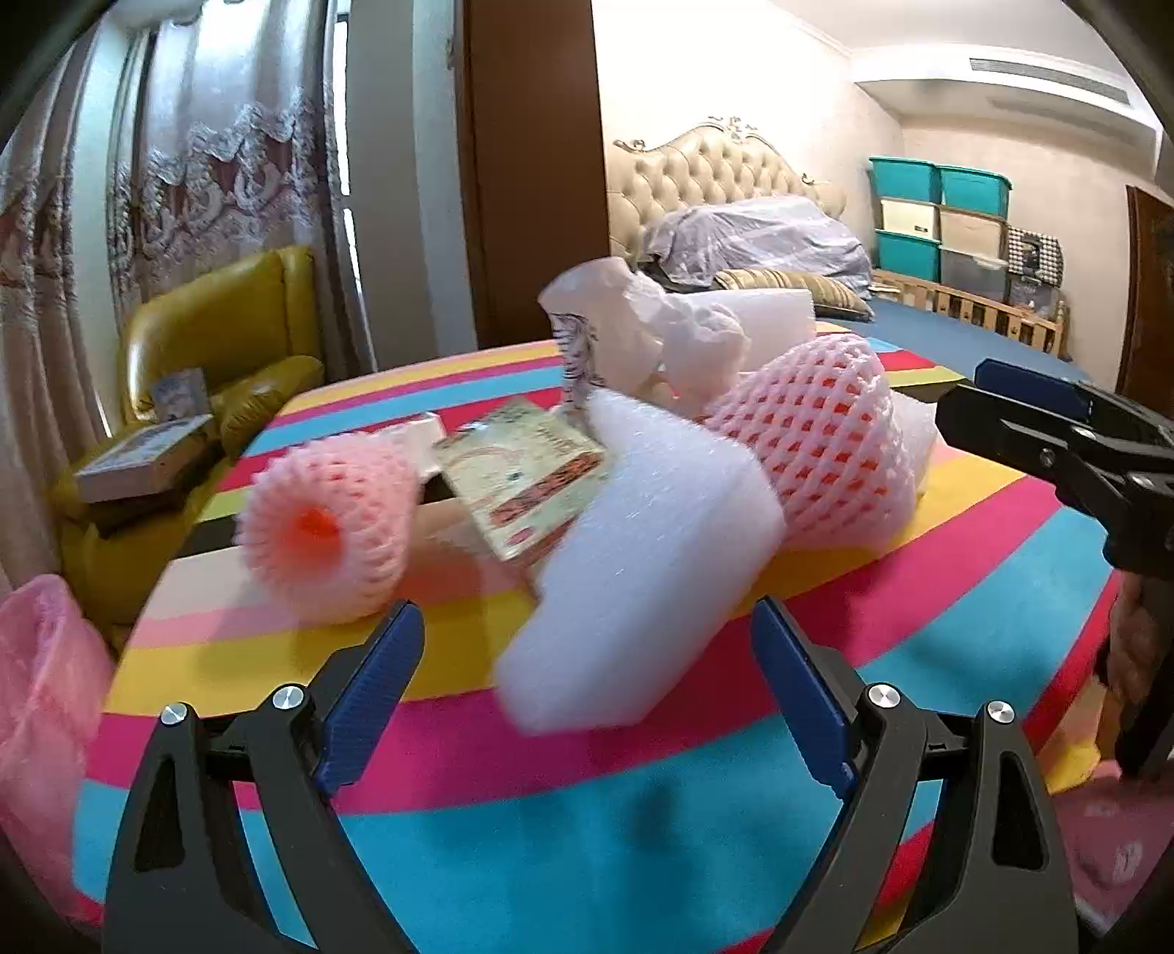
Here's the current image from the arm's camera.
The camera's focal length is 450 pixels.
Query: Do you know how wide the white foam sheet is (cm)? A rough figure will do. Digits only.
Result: 5
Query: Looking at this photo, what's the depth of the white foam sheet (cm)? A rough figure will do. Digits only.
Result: 10
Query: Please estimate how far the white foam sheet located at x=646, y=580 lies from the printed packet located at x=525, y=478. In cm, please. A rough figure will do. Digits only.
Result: 7
